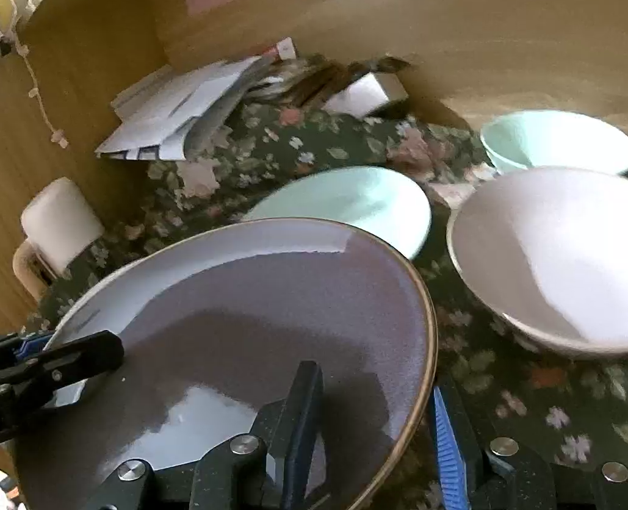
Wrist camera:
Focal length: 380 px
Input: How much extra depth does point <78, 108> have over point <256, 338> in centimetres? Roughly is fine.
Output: 24
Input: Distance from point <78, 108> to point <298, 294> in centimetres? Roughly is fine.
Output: 44
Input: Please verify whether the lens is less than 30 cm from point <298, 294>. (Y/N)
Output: Y
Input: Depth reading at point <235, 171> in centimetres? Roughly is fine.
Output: 38
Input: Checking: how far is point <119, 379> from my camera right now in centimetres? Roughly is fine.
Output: 16
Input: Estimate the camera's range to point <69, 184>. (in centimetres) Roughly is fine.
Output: 35
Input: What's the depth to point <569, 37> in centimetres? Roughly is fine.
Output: 25
